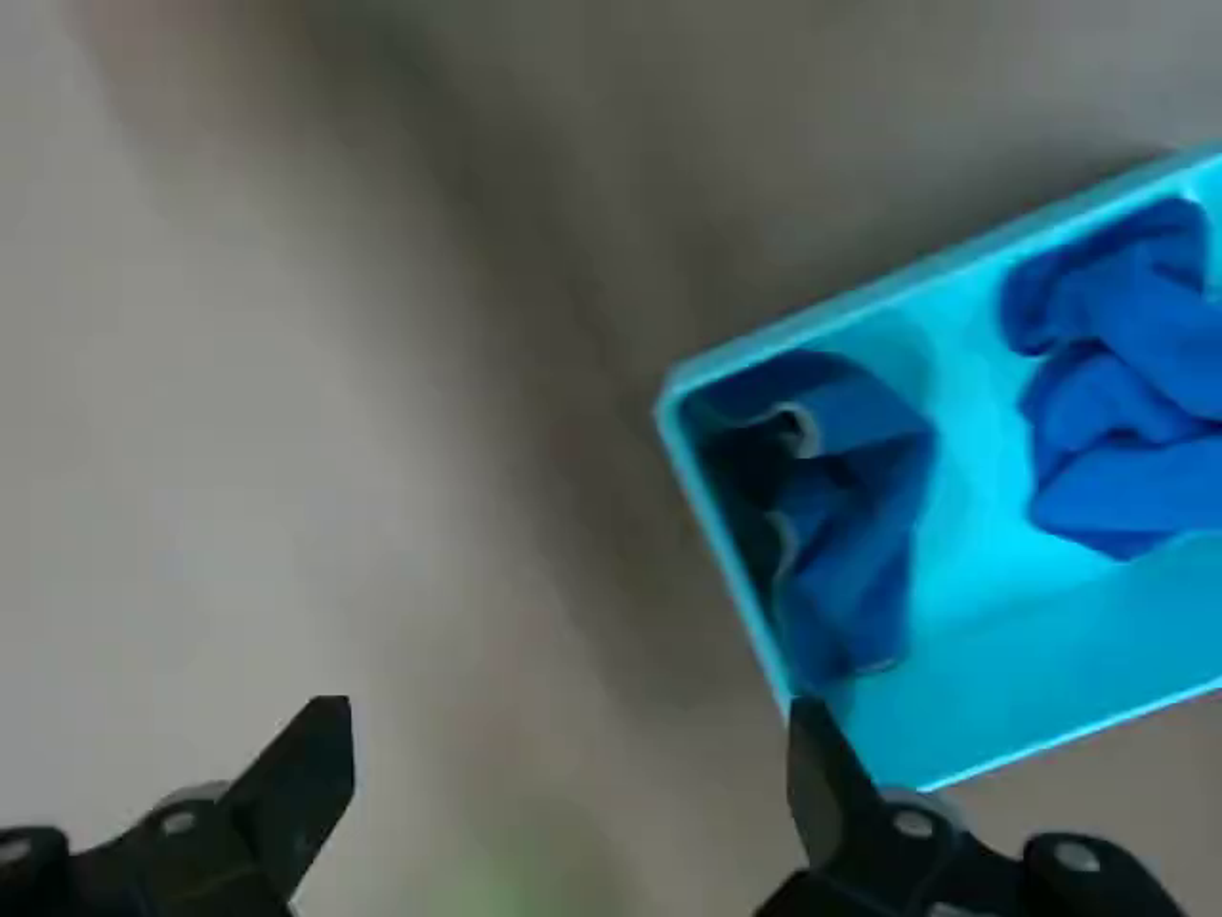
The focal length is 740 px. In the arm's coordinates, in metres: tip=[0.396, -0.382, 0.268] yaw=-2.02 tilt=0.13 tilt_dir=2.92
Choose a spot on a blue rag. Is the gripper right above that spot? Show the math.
Blue rag: pixel (1121, 402)
Spot straight below the gripper: (592, 437)
Error right in the image ≈ 0.272 m
Error up in the image ≈ 0.025 m
Image right, in the arm's axes = (cos(yaw), sin(yaw)) = (cos(-2.02), sin(-2.02)) = (-0.434, -0.901)
Image up, in the arm's axes = (-sin(yaw), cos(yaw)) = (0.901, -0.434)
Move = error right * image right + error up * image up = 0.272 * (-0.434, -0.901) + 0.025 * (0.901, -0.434) = (-0.096, -0.256) m
Goal = tip + move = (0.396, -0.382) + (-0.096, -0.256) = (0.300, -0.638) m
Distance to move = sqrt((-0.096)^2 + (-0.256)^2) = 0.273 m
Lined up (within 0.02 m)? 0.273 >= 0.02, so no
